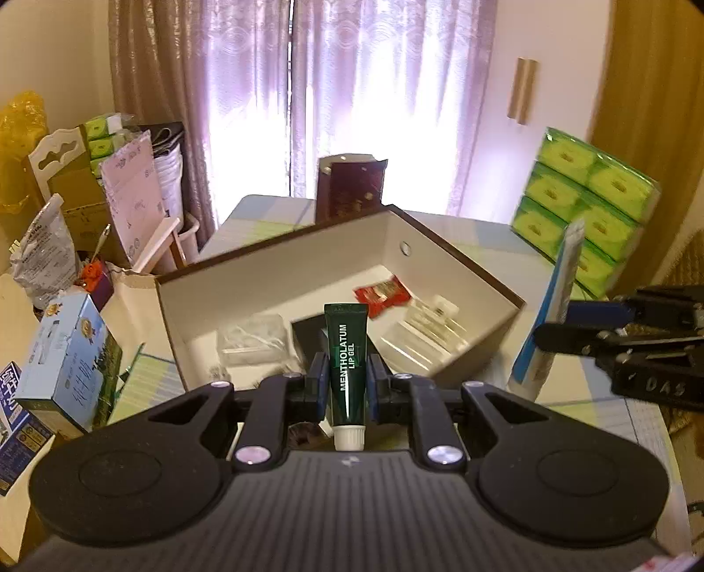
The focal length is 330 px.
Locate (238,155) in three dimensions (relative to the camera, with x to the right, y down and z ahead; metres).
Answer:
(-0.507, -0.592, 1.401)

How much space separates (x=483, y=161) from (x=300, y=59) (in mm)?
882

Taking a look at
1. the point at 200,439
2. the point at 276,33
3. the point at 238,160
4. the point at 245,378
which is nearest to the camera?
the point at 200,439

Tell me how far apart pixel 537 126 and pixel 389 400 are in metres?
0.969

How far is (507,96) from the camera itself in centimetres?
91.8

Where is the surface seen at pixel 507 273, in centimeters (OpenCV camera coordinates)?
(30.1, -1.7, 56.3)

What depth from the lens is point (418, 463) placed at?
0.190ft

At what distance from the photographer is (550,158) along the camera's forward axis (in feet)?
1.724

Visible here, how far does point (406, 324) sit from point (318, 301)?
0.134m

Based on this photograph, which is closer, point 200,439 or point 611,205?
point 200,439

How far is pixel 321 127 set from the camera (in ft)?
4.439

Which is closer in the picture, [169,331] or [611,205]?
[169,331]

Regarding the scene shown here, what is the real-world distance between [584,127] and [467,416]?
2.526 feet

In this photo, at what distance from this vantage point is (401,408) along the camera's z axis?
9.3 centimetres

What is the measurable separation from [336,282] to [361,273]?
1.75 inches

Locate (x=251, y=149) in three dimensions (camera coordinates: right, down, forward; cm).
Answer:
(-43.8, -61.4, 138.5)

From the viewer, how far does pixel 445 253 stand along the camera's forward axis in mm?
405

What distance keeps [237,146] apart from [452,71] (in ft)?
3.315

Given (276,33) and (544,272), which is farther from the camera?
(276,33)

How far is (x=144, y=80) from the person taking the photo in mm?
1078

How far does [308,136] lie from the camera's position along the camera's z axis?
54.27 inches

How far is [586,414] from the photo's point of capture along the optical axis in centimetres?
32.6

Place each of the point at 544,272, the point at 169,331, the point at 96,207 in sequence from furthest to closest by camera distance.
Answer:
the point at 96,207
the point at 544,272
the point at 169,331
